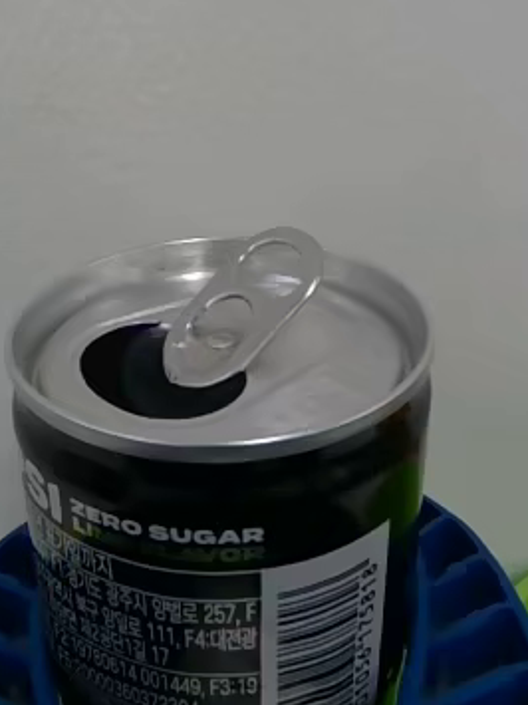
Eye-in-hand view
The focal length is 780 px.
Query: Tell me the distance from the camera to the spot at <16, 165>.
Result: about 15.5 cm
Query: Tell me the distance between the spot at <18, 30> and the spot at <255, 38>.
Result: about 4.7 cm
Query: Please estimate how far the spot at <16, 165> lies from the spot at <495, 374>.
Result: about 13.3 cm
Query: the depth at the spot at <255, 38>?
Result: about 15.3 cm
Query: which one is more distant the spot at <18, 30> or the spot at <495, 374>
Result: the spot at <495, 374>
Query: How far off is the spot at <266, 36> from whoever took this picture?
Result: about 15.3 cm
Query: Work out how far the spot at <493, 336> is from the camera's viewpoint.
Result: about 20.6 cm
